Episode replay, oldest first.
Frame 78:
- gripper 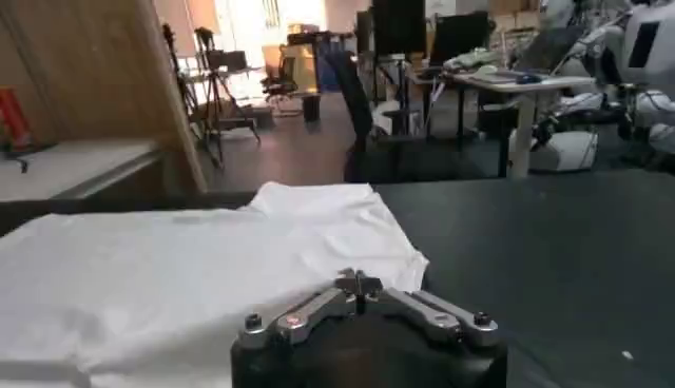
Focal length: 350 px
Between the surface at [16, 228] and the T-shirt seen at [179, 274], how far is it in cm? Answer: Around 41.8 cm, point to point.
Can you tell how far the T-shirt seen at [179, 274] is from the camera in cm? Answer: I'd estimate 37.4 cm.
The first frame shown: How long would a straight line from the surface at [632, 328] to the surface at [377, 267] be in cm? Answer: That's roughly 21.4 cm.
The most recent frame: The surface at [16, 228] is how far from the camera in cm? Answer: Maybe 57.0 cm.
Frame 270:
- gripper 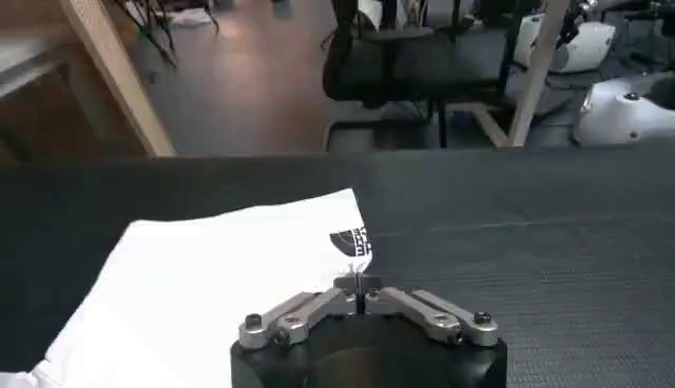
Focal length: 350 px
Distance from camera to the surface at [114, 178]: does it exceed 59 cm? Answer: No
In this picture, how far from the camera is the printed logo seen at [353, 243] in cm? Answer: 24.6 cm or so.
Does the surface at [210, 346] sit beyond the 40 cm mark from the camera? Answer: No
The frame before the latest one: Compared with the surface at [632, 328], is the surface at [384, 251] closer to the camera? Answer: No
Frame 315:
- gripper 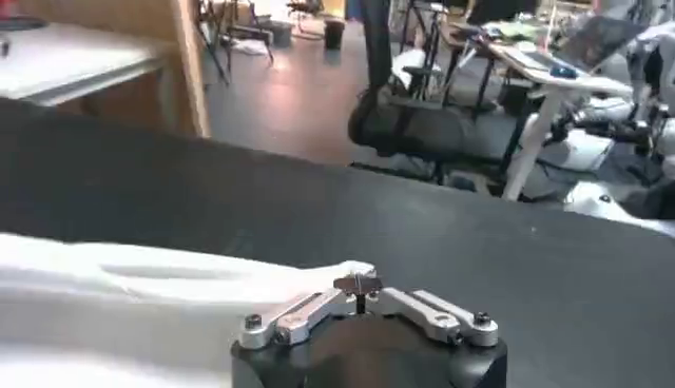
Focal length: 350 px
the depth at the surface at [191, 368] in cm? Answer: About 24.6 cm.
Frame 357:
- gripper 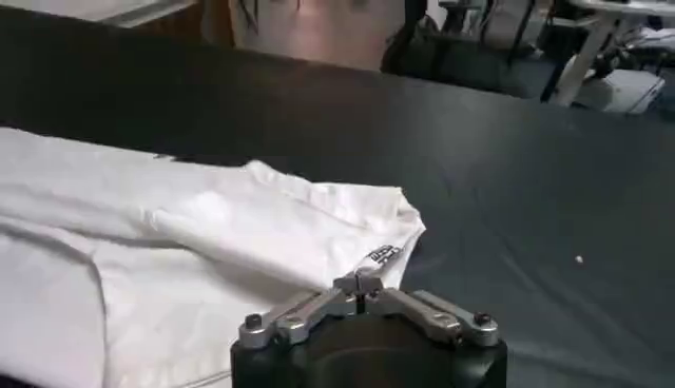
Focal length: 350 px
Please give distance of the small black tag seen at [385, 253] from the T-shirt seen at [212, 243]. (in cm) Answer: I'd say 13.2 cm.
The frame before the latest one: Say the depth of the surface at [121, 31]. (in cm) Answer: Its depth is about 126.9 cm.
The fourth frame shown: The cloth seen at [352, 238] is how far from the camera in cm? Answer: The depth is 27.8 cm.
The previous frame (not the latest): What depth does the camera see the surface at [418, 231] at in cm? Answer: I'd say 43.7 cm.
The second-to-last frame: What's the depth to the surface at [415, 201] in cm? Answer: 49.2 cm from the camera.
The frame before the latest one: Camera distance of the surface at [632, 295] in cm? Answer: It's 37.9 cm away.
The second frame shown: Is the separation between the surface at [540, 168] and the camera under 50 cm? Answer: Yes
